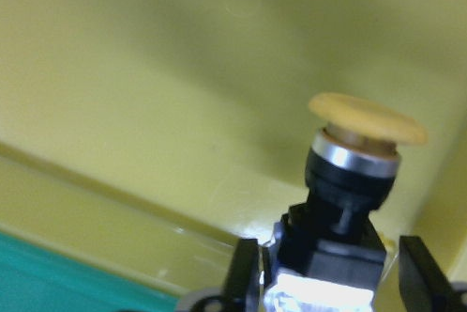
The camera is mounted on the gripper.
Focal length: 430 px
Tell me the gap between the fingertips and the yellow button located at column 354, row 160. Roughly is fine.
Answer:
4 centimeters
